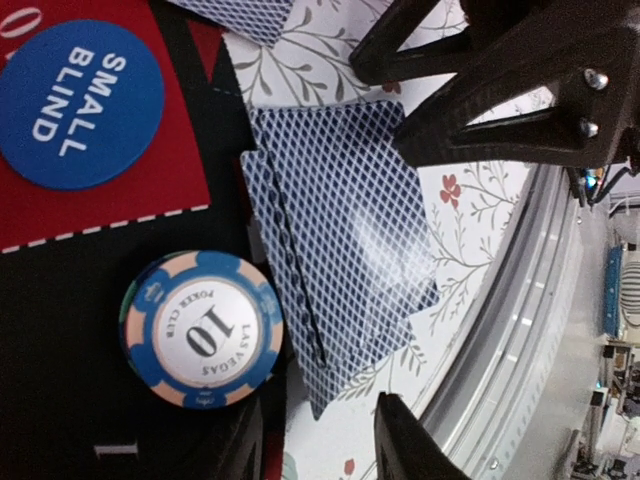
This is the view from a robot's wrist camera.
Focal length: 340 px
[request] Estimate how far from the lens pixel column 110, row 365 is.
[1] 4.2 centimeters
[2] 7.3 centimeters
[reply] [2] 7.3 centimeters
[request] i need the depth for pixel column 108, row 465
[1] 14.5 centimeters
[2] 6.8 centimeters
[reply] [2] 6.8 centimeters
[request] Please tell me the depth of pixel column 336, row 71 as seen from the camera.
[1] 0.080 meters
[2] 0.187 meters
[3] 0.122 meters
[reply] [3] 0.122 meters
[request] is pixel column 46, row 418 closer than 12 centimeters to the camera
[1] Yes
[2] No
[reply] [1] Yes
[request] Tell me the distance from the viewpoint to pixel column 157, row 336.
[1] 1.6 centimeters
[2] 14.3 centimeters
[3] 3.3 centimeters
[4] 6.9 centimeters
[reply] [4] 6.9 centimeters
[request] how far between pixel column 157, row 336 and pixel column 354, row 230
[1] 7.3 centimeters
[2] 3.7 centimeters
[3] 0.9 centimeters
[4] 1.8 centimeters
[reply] [1] 7.3 centimeters
